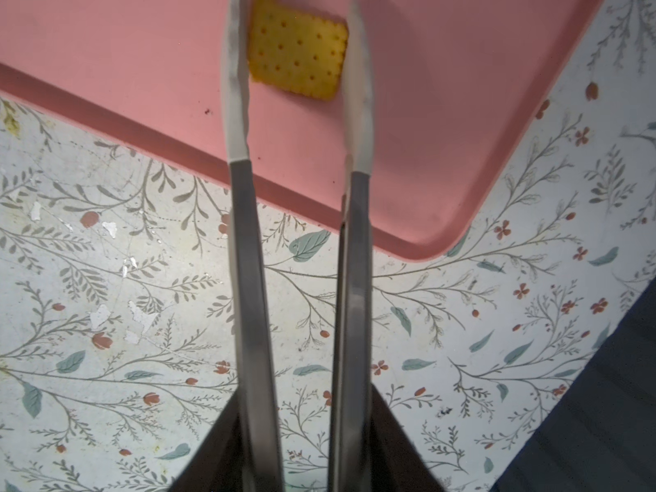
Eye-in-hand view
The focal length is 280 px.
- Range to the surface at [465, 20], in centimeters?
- 15.3 cm or so.
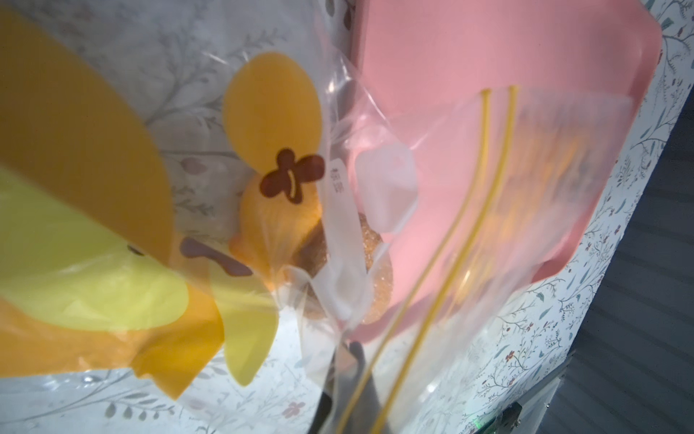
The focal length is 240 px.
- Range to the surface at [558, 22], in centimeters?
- 14.8 cm or so.
